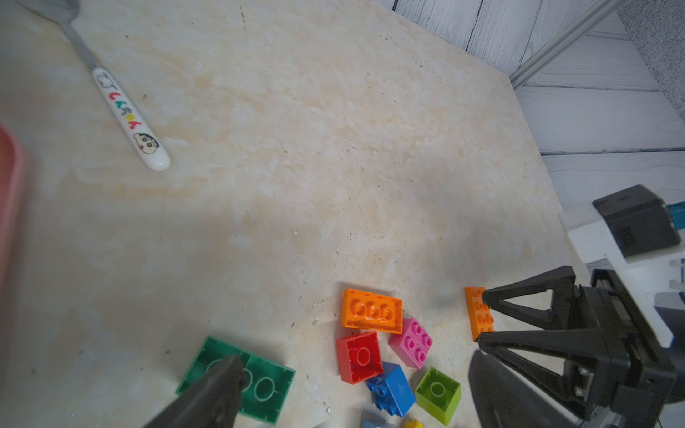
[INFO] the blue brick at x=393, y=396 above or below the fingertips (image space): below
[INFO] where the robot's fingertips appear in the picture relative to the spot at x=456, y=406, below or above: above
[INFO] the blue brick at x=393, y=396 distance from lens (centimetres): 19
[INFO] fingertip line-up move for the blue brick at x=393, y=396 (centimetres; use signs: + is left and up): [-3, -11]
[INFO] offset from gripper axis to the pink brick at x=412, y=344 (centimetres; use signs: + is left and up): [-6, -11]
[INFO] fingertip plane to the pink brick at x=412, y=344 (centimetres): 10
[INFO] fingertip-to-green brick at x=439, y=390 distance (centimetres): 18
